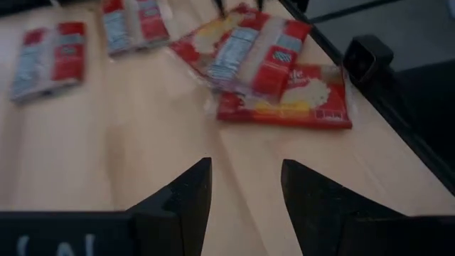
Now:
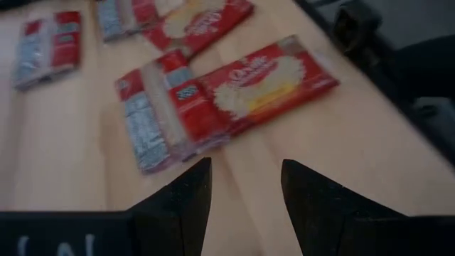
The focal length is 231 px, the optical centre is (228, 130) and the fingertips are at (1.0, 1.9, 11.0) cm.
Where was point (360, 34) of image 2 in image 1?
[373, 67]
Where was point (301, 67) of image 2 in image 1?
[325, 95]
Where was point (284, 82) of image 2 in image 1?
[301, 100]
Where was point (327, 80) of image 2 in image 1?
[342, 119]
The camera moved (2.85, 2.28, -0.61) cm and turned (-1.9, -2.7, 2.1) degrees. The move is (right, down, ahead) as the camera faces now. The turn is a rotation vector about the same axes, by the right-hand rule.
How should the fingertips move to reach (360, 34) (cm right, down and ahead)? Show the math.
In image 1: (373, 67)
Lens distortion: small
With the camera's turn undone = (373, 67) rotated by (1.9, 2.7, -2.1) degrees = (388, 51)
Parallax in x = 388 − 360 = 28 px
Pixels from centre = 388 − 228 = 160 px
Depth = (focal length × move right − pixels from centre × move ahead) / parallax = (231 × 2.85 − 160 × (-0.61)) / 28 = (658.35 − (-97.6)) / 28 = 755.95 / 28 = 27.0 cm
Right of the camera ≈ 15.6 cm
Down from the camera ≈ -11.3 cm
From the fingertips = (right, down, depth) − fingertips = (15.6, -11.3, 27.0) − (1.0, 1.9, 11.0) = (14.6, -13.2, 16.0) cm
Would the fingertips close on that exact spot? no
